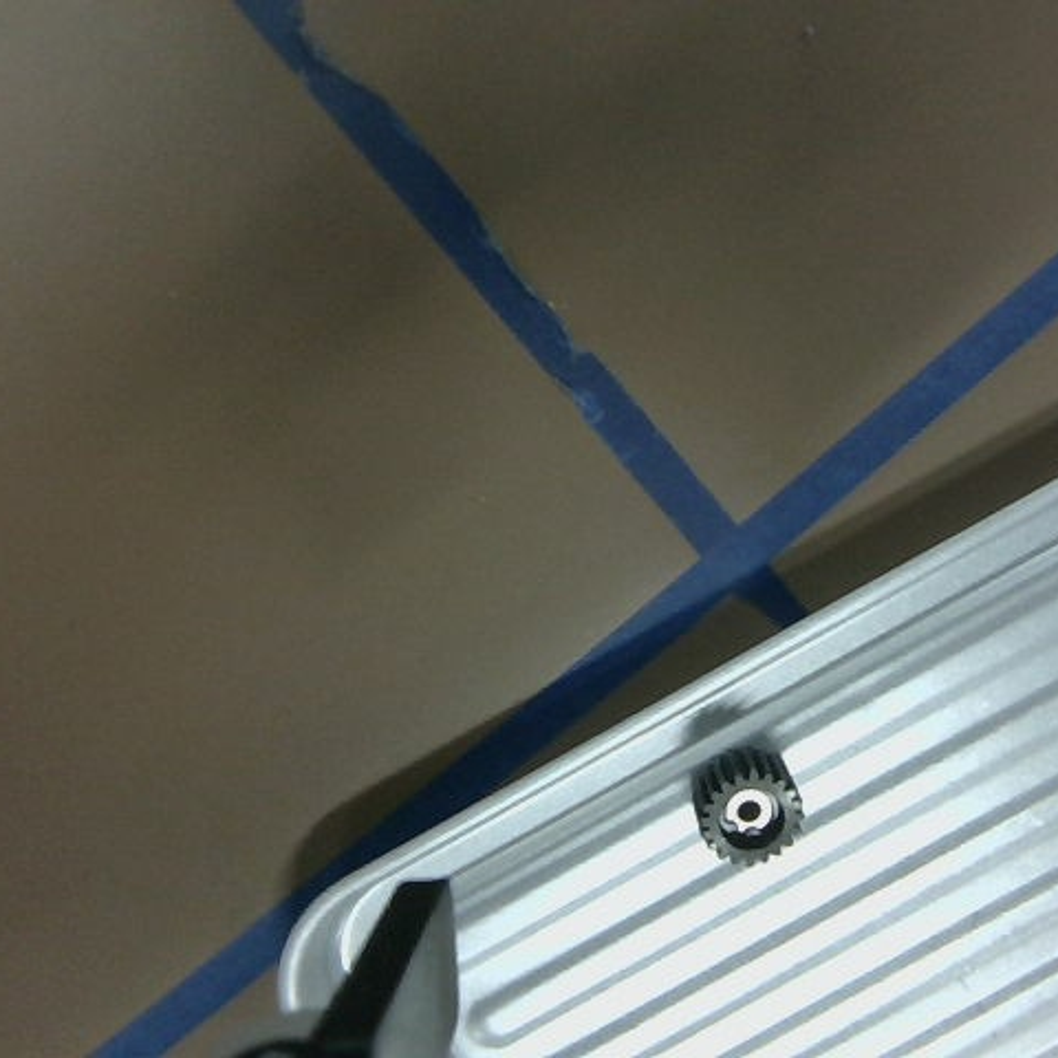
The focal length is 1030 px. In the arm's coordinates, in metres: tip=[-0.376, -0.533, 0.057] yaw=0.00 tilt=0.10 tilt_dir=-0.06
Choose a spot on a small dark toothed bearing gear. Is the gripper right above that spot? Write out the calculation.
Small dark toothed bearing gear: pixel (746, 792)
Where the gripper would land: (719, 786)
Offset right in the picture ≈ 0.005 m
Offset up in the picture ≈ -0.002 m
Picture right, in the arm's axes = (cos(yaw), sin(yaw)) = (cos(0.00), sin(0.00)) = (1.000, 0.000)
Picture up, in the arm's axes = (-sin(yaw), cos(yaw)) = (0.000, 1.000)
Move = offset right × picture right + offset up × picture up = 0.005 × (1.000, 0.000) + (-0.002) × (0.000, 1.000) = (0.005, -0.002) m
New position = tip + move = (-0.376, -0.533) + (0.005, -0.002) = (-0.371, -0.535) m
Distance to move = √(0.005² + (-0.002)²) = 0.005 m
Lined up (within 0.02 m)? 0.005 < 0.02, so yes
